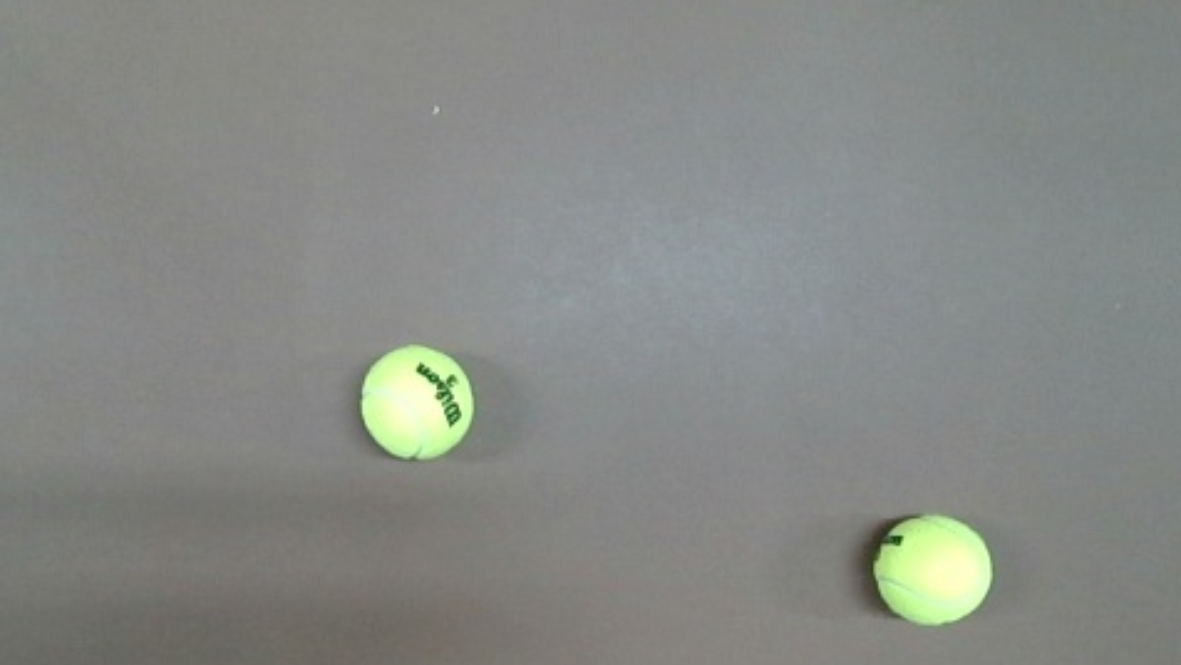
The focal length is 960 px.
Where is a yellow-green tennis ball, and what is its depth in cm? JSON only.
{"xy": [931, 566], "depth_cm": 57.5}
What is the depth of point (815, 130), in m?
0.602
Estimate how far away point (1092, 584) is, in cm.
63.4
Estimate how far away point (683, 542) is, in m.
0.631
